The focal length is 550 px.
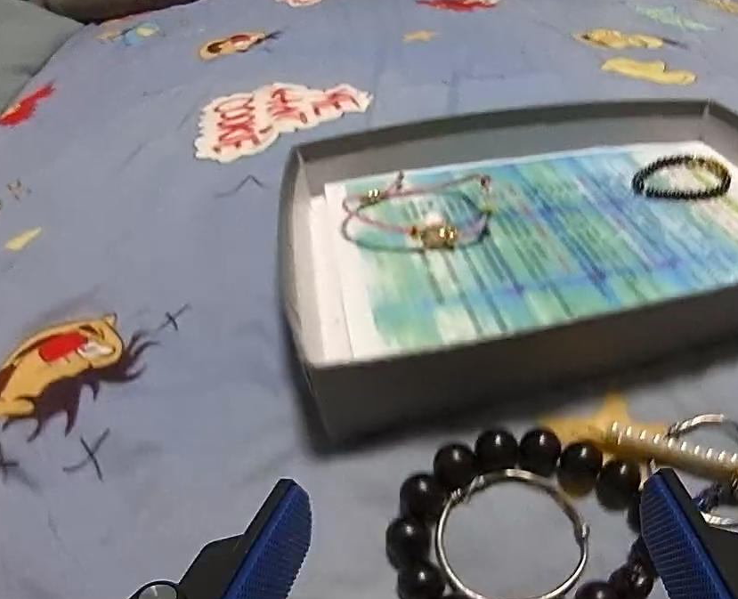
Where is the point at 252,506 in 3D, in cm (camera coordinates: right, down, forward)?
(-4.1, 6.7, 17.1)

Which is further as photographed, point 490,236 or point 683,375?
point 490,236

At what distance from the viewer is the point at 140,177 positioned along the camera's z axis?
386 mm

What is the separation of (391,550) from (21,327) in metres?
0.246

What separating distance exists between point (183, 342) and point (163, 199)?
0.148 meters

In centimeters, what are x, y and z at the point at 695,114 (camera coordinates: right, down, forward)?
(22.7, -14.0, 32.8)

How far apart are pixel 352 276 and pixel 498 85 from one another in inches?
11.14

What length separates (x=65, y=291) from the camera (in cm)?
29.2

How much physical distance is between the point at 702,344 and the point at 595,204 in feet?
0.396

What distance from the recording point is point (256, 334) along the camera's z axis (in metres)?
0.242

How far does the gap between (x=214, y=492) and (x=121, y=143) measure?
37.5cm

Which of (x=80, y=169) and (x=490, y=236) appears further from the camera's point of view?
(x=80, y=169)

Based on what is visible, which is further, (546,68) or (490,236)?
(546,68)

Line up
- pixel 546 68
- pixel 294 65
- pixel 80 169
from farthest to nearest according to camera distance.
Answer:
1. pixel 294 65
2. pixel 546 68
3. pixel 80 169

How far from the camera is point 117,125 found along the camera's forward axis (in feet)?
1.586

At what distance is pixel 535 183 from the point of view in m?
0.312

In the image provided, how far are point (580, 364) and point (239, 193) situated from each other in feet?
0.798

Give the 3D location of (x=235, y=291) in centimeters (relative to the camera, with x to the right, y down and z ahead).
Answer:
(-6.7, -0.5, 27.0)

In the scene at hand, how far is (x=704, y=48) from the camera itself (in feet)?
1.834

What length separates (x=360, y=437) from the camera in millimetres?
190

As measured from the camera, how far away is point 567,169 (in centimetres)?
32.2

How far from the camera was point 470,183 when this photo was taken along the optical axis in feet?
1.042

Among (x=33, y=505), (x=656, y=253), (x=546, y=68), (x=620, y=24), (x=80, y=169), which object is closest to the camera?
(x=33, y=505)
